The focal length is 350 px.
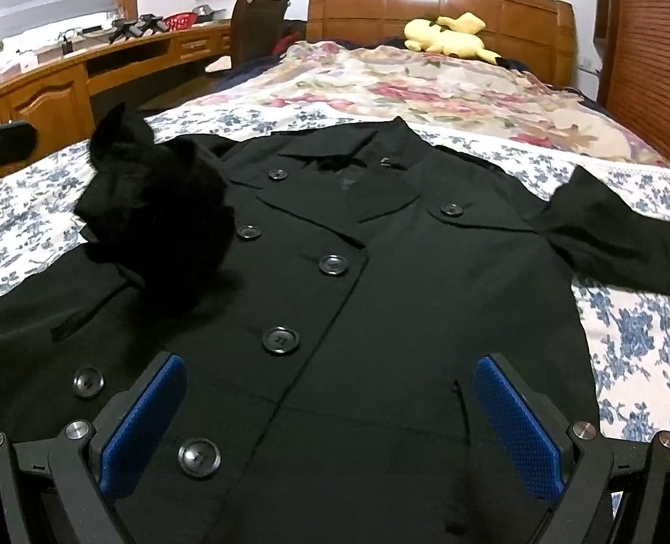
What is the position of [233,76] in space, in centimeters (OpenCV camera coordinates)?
(-38.4, -73.9, 114.6)

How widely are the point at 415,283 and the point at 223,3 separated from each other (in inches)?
89.97

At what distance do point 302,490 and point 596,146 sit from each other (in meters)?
0.861

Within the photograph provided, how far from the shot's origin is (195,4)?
165.6 cm

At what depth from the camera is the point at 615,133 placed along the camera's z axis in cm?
61.3

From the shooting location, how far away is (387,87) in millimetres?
990

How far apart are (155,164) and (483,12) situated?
70.28 inches

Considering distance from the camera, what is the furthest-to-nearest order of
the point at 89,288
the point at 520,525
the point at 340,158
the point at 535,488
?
1. the point at 340,158
2. the point at 89,288
3. the point at 520,525
4. the point at 535,488

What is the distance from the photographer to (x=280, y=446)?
0.571ft

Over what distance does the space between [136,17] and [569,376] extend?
220.6cm

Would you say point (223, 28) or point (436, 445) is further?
point (223, 28)

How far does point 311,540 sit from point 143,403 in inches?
4.49

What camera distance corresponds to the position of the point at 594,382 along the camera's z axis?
0.679 feet

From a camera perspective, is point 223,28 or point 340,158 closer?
point 340,158

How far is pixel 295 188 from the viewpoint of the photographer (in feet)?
1.387

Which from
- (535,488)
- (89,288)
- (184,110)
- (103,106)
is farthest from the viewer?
(103,106)

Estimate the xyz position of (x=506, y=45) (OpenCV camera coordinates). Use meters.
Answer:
(0.834, -1.077, 1.282)

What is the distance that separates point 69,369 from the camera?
0.644 feet

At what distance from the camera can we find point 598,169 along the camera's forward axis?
509 mm

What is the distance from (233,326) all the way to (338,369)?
0.085 m

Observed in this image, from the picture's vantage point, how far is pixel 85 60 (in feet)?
2.829

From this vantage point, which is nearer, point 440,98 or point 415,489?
point 415,489

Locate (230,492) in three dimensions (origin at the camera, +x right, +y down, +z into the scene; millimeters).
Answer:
(-53, 115, 150)
